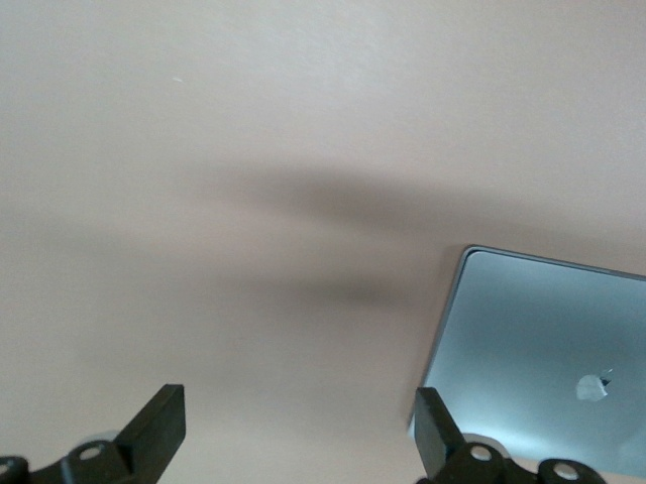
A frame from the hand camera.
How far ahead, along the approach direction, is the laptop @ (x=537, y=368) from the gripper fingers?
roughly 19.2cm
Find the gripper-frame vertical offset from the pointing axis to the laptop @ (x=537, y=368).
down: 6.9cm
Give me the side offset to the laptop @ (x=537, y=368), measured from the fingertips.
right: 20.7cm
